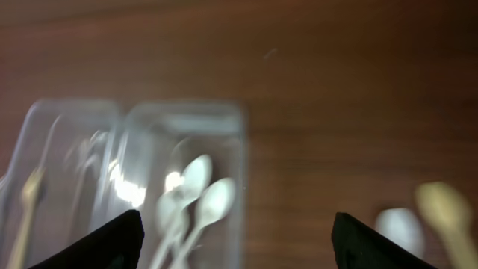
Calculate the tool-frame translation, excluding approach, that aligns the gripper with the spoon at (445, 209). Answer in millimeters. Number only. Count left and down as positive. [-238, 122]
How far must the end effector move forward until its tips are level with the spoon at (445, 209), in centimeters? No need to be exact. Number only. 14
